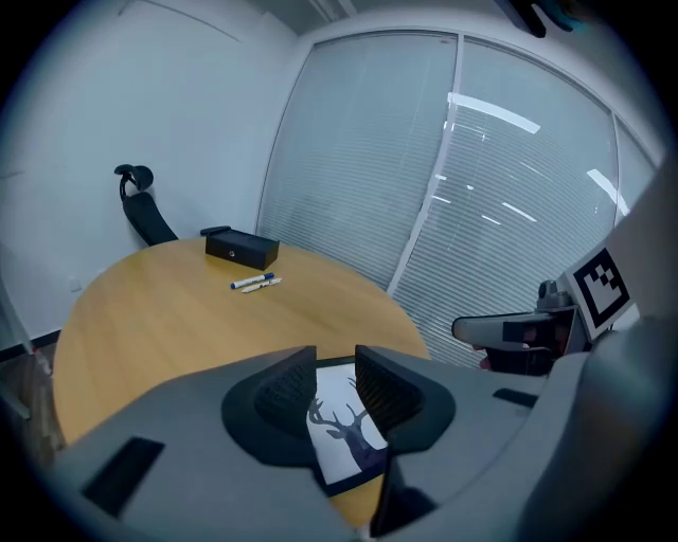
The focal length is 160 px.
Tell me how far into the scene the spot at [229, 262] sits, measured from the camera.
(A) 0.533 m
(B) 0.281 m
A

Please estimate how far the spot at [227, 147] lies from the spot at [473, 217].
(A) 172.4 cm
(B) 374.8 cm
A

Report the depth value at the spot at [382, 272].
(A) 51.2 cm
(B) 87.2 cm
B

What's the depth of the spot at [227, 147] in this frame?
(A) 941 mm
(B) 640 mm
A

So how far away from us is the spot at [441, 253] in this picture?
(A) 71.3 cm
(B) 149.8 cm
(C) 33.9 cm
A

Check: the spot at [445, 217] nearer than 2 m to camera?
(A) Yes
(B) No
A

